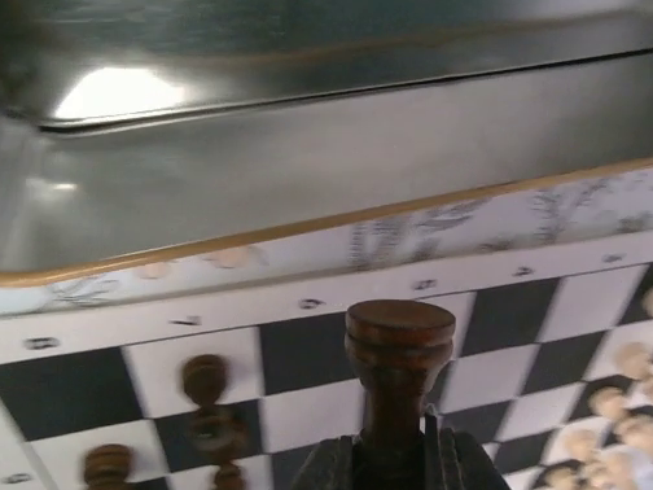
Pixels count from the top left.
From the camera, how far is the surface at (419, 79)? 13.2 centimetres
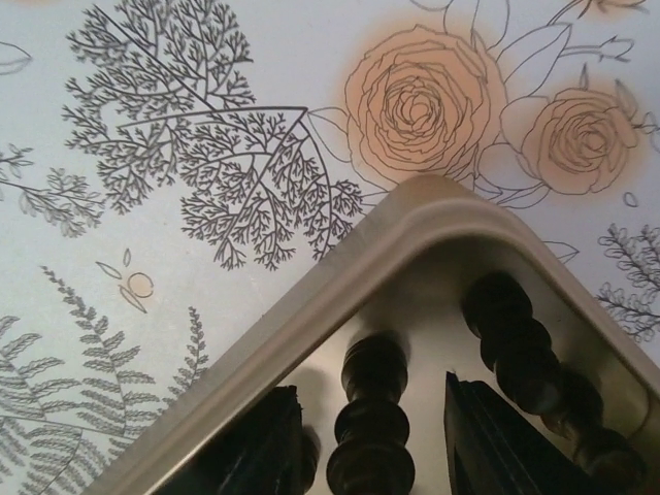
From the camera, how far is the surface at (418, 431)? 12.7 centimetres
